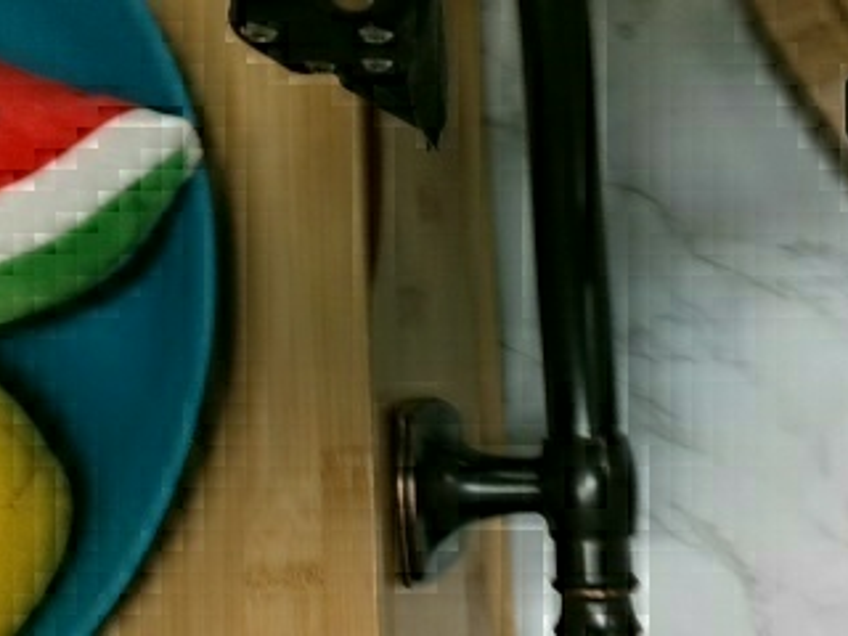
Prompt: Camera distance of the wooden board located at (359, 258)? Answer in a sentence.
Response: From where the picture was taken, the wooden board located at (359, 258) is about 20.7 cm away.

